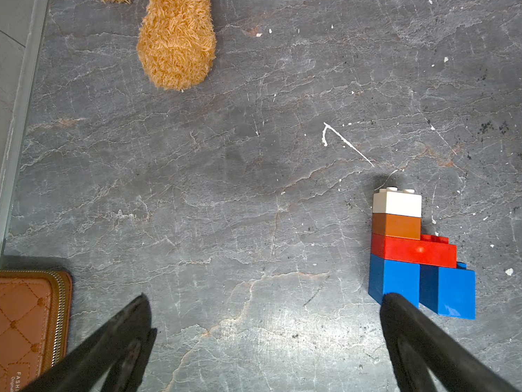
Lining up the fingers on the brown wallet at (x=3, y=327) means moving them 0.24 metres to the left and 0.12 metres down.
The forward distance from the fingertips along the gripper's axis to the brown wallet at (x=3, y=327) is 0.07 metres.
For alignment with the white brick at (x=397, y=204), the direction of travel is right.
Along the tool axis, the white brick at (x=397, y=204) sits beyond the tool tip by 0.12 metres.
